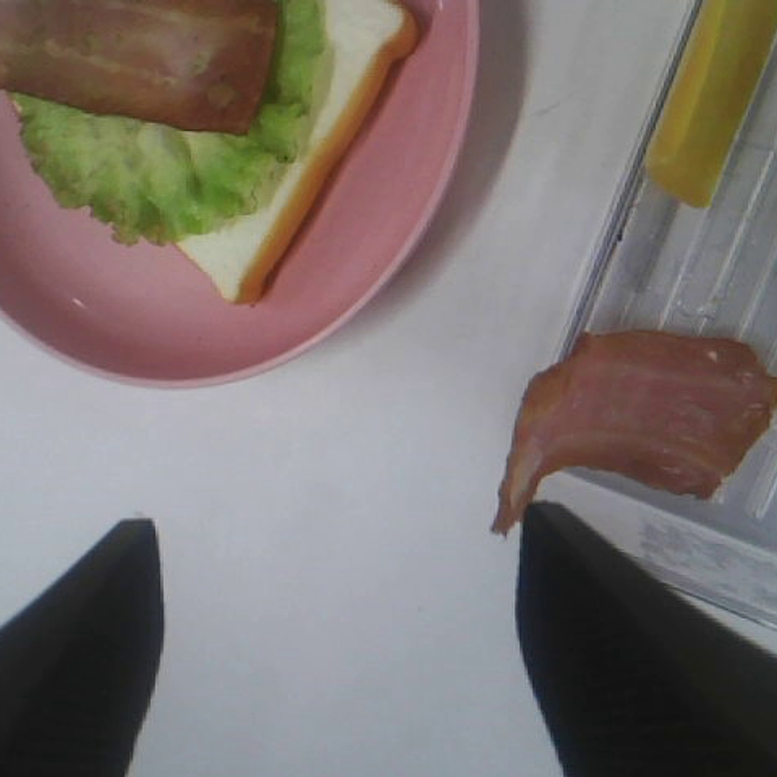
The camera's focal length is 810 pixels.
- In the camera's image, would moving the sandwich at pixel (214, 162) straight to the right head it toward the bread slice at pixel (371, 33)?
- Yes.
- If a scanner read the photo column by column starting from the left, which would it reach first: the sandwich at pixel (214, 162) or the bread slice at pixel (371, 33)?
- The sandwich.
